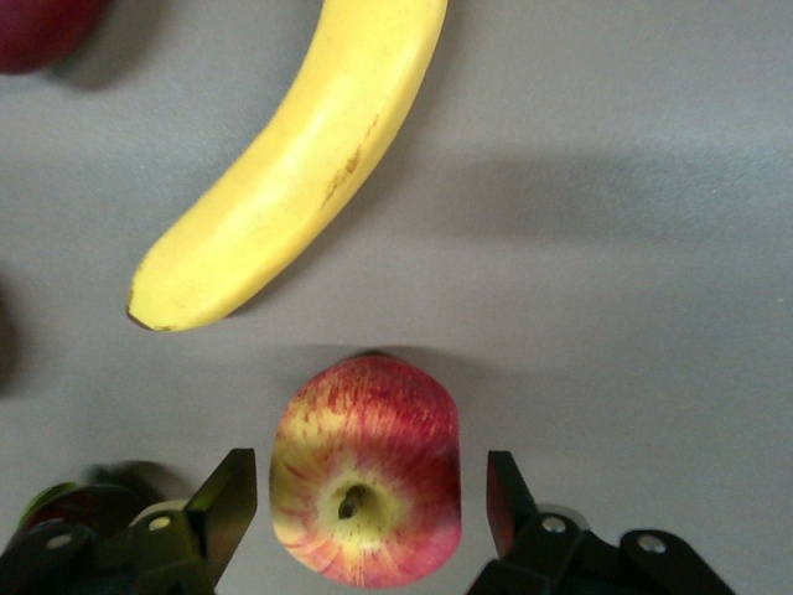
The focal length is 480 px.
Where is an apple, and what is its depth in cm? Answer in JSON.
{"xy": [364, 465], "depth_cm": 14.3}
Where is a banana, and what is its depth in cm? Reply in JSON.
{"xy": [342, 110], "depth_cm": 14.2}
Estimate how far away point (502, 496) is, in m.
0.13
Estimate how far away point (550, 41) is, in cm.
16.8
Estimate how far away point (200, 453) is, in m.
0.22
